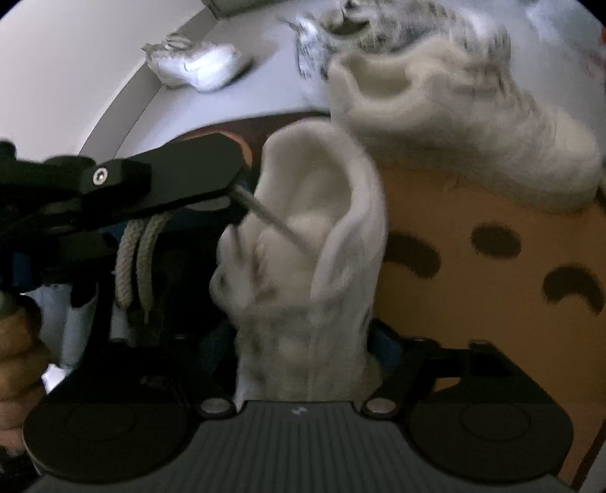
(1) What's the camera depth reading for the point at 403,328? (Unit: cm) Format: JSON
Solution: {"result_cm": 16.9}
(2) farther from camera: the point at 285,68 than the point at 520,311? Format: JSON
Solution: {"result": true}
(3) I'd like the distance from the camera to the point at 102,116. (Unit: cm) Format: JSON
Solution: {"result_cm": 39.9}
